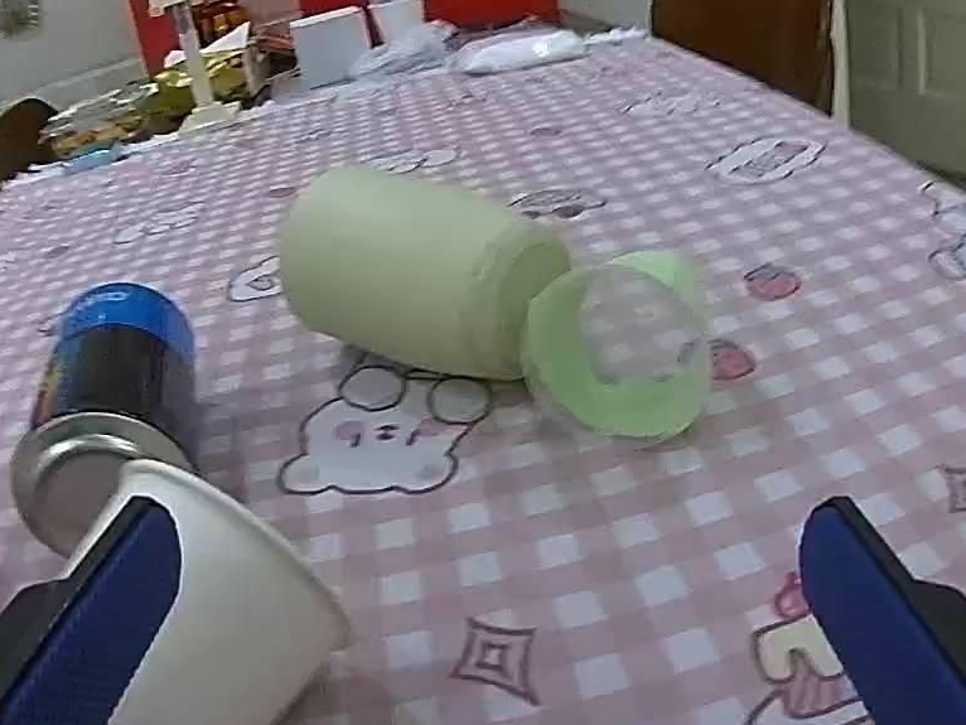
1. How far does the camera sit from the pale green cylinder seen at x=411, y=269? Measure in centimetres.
Roughly 28.2 centimetres.
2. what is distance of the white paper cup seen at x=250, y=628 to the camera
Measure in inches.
Roughly 6.0 inches.
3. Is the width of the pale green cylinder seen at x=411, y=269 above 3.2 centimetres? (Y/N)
Y.
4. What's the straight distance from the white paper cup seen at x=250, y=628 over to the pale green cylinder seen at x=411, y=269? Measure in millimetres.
Roughly 154 millimetres.
